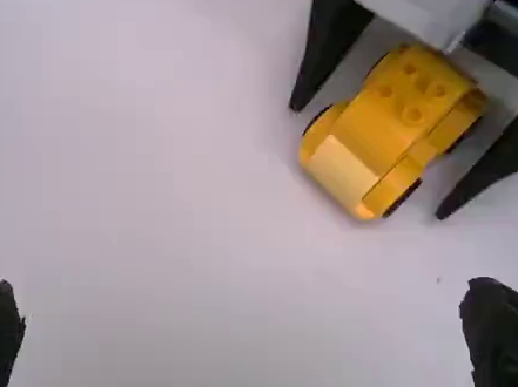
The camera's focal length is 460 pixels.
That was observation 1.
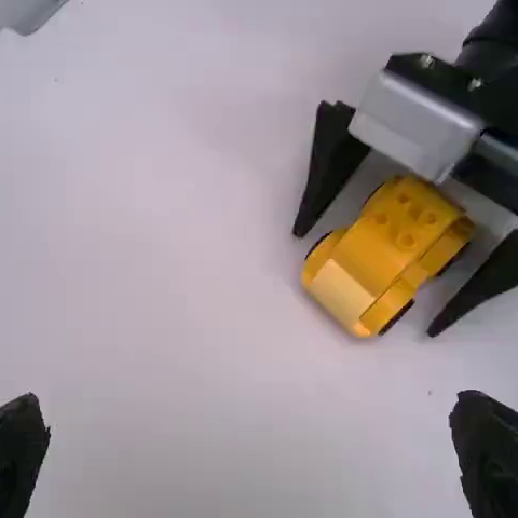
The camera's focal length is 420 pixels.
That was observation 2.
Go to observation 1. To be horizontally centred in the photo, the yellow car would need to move left.
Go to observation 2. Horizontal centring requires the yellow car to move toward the left.
